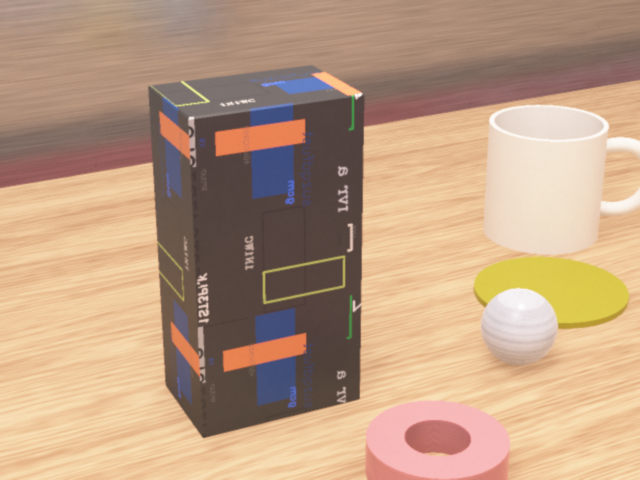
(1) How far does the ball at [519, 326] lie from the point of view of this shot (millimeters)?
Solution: 663 millimeters
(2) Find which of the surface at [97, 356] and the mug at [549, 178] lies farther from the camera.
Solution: the mug at [549, 178]
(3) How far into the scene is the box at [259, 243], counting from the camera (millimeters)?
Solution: 590 millimeters
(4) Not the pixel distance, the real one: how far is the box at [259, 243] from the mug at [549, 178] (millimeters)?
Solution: 285 millimeters
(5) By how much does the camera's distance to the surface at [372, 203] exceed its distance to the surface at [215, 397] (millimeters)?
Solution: 303 millimeters
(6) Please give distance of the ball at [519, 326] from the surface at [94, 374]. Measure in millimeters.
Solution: 236 millimeters
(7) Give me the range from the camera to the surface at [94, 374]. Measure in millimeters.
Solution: 678 millimeters
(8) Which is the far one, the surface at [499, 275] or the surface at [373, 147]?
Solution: the surface at [373, 147]
